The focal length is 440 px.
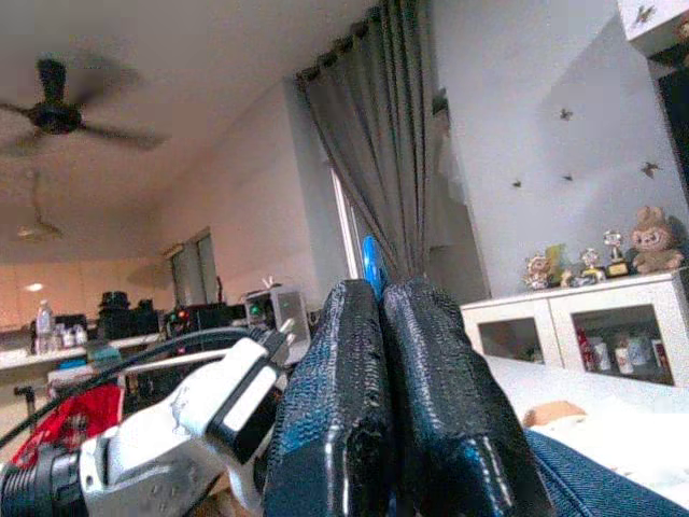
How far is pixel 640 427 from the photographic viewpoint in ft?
1.547

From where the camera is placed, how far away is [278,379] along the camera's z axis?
204 millimetres

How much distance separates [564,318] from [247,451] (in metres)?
1.275

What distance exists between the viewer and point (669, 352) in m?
1.077

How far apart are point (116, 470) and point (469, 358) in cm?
26.0

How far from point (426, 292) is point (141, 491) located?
0.797ft

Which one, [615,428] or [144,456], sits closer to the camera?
[144,456]

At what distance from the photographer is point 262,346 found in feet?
0.706

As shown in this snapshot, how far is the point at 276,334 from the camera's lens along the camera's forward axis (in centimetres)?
23.0

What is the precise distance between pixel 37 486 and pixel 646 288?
1276mm

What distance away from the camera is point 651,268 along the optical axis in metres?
1.256

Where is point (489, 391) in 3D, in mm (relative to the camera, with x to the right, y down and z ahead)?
(20, 19, 61)

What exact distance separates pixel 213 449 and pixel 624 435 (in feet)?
1.539

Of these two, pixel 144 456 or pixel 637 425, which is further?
pixel 637 425

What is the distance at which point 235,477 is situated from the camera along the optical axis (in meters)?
0.197

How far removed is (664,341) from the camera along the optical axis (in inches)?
42.52

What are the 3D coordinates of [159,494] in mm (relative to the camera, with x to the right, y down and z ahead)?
(-107, 138, 247)

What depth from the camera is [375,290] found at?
88mm

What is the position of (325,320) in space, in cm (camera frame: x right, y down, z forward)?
(-0.3, 1.2, 7.6)
